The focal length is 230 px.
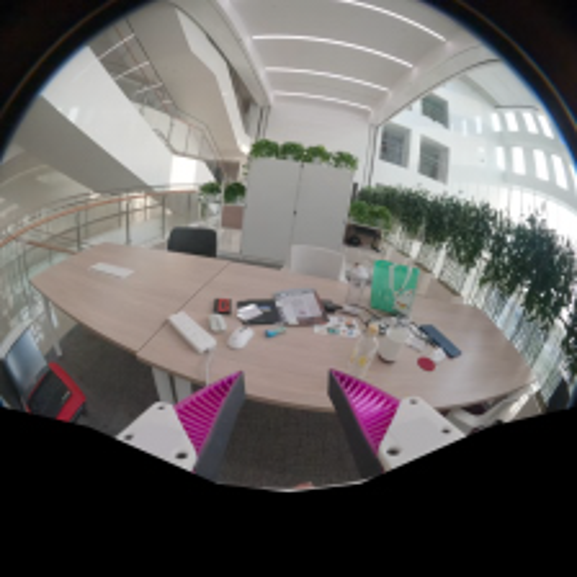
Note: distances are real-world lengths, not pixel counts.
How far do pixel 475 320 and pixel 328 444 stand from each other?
133.5 cm

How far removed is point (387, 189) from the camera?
17.347 feet

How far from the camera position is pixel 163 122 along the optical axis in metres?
3.065

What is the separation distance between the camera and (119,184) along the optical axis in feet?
8.390

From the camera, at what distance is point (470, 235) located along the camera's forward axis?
8.181 feet

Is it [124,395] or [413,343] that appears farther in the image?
[124,395]

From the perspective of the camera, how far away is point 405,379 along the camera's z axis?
26.66 inches

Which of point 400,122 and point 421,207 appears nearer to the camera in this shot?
point 421,207

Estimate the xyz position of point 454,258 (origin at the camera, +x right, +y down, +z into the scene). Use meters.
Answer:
(2.701, -0.465, 2.912)

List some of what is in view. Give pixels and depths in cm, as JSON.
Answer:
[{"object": "translucent green container", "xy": [395, 282], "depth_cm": 107.1}, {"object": "dark office chair", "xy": [191, 240], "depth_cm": 183.7}, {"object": "white paper", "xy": [253, 312], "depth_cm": 93.4}, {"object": "white cabinet", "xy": [292, 207], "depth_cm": 329.0}, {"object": "large rounded wooden table", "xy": [155, 289], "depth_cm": 100.1}]

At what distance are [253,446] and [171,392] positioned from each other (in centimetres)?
62.5

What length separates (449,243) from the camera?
302.9cm

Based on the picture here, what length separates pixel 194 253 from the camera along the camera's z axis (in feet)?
6.044

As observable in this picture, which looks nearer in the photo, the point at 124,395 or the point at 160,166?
the point at 124,395

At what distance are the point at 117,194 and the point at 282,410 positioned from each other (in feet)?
12.478

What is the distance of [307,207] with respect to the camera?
3.275 meters

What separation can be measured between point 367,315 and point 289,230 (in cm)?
257.1

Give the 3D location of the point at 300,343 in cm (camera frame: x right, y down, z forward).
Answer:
(4.2, 21.0, 82.3)
